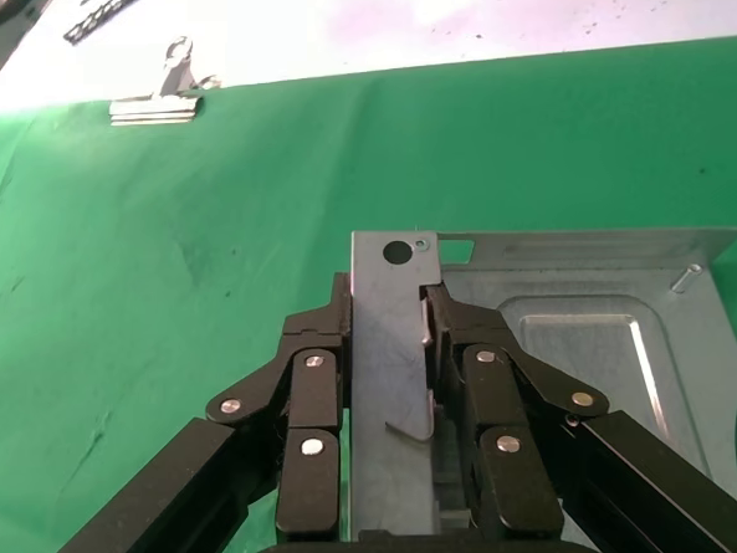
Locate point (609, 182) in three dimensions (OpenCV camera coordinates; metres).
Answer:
(0.087, -0.034, 0.198)

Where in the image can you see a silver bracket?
[588,343]

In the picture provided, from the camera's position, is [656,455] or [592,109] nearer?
[656,455]

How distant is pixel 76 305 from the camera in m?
0.268

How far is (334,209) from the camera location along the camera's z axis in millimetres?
238

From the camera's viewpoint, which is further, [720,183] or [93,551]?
[720,183]

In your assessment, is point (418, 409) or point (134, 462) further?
point (134, 462)

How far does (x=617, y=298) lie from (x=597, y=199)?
5.2 cm

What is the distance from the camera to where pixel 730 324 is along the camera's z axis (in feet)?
0.504

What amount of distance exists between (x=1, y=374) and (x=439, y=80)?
0.842 feet

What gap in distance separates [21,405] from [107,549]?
0.731 ft

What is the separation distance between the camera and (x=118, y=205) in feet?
0.968

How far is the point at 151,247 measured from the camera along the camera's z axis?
26.8cm

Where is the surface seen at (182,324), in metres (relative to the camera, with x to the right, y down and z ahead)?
(-0.082, 0.021, 0.237)

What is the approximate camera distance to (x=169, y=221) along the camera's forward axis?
273 mm

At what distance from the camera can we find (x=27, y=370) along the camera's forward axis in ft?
0.846

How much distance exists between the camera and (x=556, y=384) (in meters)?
0.101
